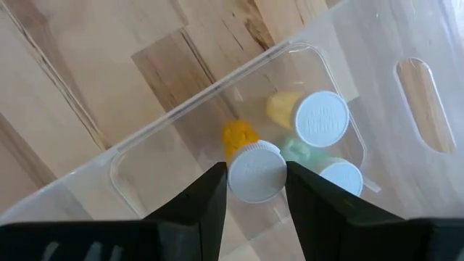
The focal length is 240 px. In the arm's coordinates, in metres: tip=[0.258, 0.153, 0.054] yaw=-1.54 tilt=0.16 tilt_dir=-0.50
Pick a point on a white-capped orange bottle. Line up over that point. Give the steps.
White-capped orange bottle: pixel (249, 163)
Where the gripper would land: (258, 170)
Offset right in the picture ≈ -0.005 m
Offset up in the picture ≈ 0.006 m
Picture right, in the arm's axes = (cos(yaw), sin(yaw)) = (cos(-1.54), sin(-1.54)) = (0.031, -1.000)
Picture up, in the arm's axes = (-sin(yaw), cos(yaw)) = (1.000, 0.031)
Move = offset right × picture right + offset up × picture up = -0.005 × (0.031, -1.000) + 0.006 × (1.000, 0.031) = (0.006, 0.005) m
Target = tip + move = (0.258, 0.153) + (0.006, 0.005) = (0.264, 0.158) m
Distance to move = √(0.006² + 0.005²) = 0.008 m
Already lined up (within 0.02 m)? 0.008 < 0.02, so yes
